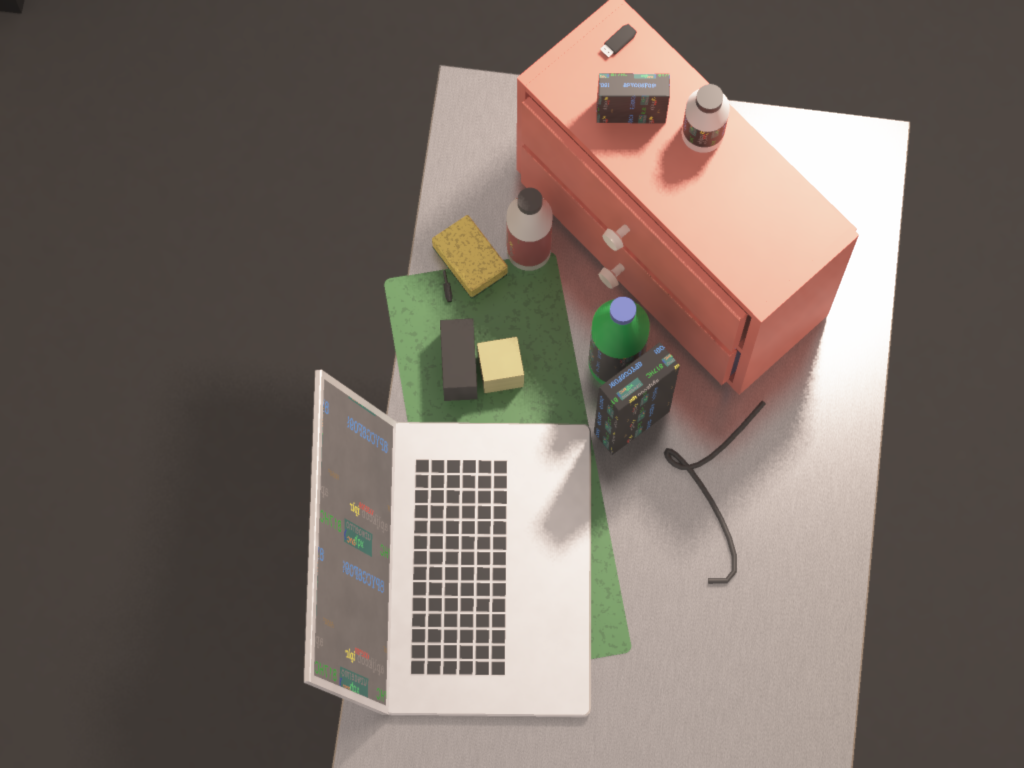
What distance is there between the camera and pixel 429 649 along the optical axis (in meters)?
2.879

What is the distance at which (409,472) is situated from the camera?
2.945 meters

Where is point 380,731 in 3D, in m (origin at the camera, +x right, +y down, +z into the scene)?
(-0.155, 0.410, 2.864)

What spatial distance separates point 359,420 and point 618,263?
0.379m

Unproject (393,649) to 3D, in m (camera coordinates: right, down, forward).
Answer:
(-0.141, 0.315, 2.880)

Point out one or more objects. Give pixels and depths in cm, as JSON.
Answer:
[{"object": "laptop", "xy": [448, 563], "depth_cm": 291.0}, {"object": "sponge", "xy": [469, 256], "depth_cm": 300.8}]

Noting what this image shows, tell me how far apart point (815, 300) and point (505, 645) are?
1.803 feet

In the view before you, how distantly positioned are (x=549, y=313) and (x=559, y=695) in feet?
1.578

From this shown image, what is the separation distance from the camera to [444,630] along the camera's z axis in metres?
2.886

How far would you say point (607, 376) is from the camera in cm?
295.3

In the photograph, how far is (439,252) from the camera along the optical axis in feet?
9.917

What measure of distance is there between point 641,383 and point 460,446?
0.903 ft

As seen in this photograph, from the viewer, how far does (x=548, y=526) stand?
115.16 inches

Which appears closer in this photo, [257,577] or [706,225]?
[706,225]

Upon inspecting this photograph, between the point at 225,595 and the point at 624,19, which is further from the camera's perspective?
the point at 225,595

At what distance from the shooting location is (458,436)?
295.9 centimetres

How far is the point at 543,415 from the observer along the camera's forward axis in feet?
9.774
